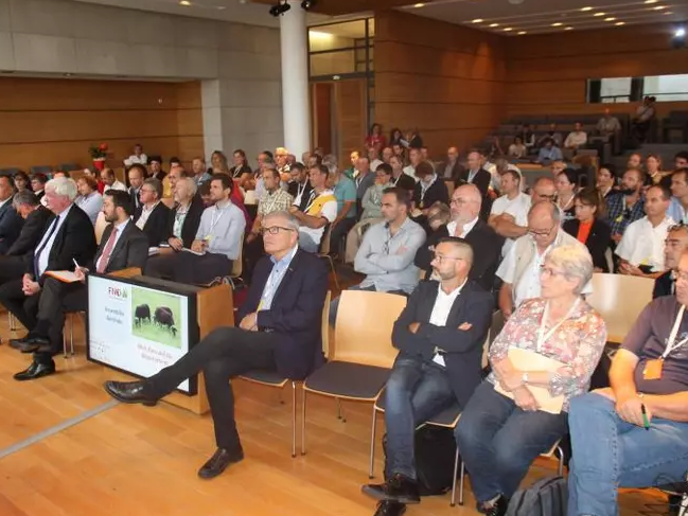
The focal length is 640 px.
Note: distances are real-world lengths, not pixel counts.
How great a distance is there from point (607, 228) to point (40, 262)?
418 cm

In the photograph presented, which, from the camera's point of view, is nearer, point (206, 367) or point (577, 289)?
point (577, 289)

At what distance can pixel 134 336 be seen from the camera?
13.0 ft

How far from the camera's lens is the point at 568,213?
17.8ft

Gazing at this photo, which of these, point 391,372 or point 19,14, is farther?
point 19,14

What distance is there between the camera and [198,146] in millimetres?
14367

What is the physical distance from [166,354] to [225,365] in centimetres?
69

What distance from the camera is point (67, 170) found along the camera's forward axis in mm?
12274

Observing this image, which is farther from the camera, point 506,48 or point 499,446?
point 506,48

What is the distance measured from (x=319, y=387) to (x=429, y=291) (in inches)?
28.3

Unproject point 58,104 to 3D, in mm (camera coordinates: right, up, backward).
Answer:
(-5539, 2985, -12472)

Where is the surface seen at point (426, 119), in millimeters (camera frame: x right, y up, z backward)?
(1868, 3135, -14439)

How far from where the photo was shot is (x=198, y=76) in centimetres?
1352

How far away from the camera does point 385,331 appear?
342 centimetres

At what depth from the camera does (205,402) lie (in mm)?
3881

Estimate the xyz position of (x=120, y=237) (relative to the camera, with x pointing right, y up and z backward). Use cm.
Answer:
(-161, 14, -461)

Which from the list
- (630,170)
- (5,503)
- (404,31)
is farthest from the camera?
(404,31)

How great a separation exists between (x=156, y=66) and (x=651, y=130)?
450 inches

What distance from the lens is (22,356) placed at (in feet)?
16.1

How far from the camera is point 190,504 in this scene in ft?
9.67

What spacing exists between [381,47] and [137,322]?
1046 cm

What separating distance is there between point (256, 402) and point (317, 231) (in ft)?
7.23

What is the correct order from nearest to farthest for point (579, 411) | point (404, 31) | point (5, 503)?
1. point (579, 411)
2. point (5, 503)
3. point (404, 31)
